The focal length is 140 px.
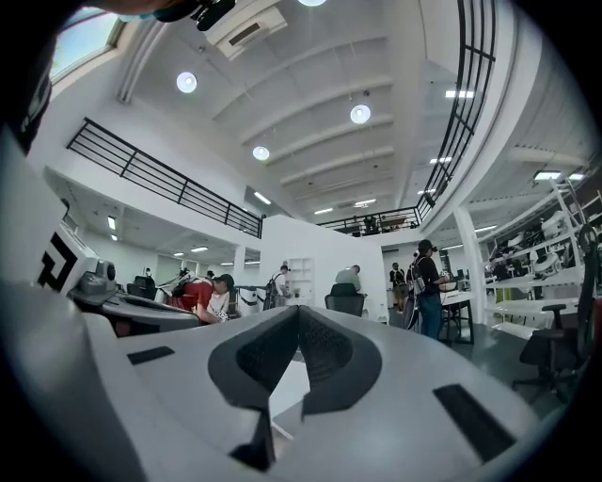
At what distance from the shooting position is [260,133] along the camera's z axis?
4.022m

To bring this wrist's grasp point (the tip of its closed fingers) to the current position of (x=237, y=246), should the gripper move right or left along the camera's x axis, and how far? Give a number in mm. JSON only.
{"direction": "left", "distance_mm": 1899}

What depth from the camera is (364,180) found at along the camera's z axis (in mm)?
5863

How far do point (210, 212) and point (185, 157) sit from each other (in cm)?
163.2

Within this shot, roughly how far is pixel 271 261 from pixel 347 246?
2354 mm

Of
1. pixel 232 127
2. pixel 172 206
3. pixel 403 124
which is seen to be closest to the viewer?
pixel 172 206

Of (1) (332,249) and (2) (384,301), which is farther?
(1) (332,249)

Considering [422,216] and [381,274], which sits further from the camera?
[422,216]

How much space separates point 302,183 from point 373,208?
410.3 cm

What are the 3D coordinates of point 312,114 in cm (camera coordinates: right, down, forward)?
(34.4, -384.0, 353.2)

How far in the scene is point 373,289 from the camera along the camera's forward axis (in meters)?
2.998

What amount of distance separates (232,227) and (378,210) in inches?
276.68

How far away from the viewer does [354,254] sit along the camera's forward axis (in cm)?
342.9

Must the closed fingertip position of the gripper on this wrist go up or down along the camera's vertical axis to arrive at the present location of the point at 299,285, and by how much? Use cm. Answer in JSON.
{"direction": "down", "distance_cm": 120.7}

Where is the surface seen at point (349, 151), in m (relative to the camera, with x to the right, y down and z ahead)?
(1.808, -3.335, 4.722)

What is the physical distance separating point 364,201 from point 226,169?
21.088 ft

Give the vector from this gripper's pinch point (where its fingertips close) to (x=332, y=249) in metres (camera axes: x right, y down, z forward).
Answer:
(0.823, 0.226, 3.581)

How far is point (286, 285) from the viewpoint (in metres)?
3.887

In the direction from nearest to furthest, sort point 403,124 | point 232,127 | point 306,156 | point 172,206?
point 172,206
point 403,124
point 232,127
point 306,156

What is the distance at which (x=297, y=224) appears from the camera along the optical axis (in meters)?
4.337

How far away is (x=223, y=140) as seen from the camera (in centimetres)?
373.3

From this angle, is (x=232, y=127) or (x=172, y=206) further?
(x=232, y=127)

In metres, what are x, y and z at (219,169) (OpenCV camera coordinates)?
(-2.522, -2.140, 3.774)

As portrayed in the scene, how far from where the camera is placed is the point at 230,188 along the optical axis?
4.160 metres

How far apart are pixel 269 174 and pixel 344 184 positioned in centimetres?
343.0

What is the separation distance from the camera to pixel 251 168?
4.839m

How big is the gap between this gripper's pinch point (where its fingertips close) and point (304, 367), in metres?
0.686
